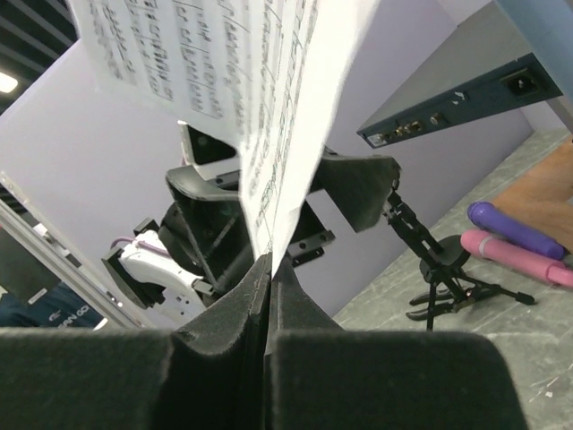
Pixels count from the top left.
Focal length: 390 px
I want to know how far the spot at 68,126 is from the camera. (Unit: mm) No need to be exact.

Depth: 915 mm.

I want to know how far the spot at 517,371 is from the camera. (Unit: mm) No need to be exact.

Depth: 461 mm.

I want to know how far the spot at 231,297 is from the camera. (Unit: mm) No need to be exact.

Depth: 97 mm.

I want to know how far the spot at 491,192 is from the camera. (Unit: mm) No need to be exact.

Depth: 834 mm.

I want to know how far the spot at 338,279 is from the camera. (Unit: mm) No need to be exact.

Depth: 938 mm.

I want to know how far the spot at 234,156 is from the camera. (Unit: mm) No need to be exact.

Depth: 342 mm.

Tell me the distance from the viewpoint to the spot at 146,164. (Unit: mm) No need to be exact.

It's roughly 924 mm from the lens.

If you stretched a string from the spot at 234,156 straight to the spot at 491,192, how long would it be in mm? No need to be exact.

Close to 693 mm.

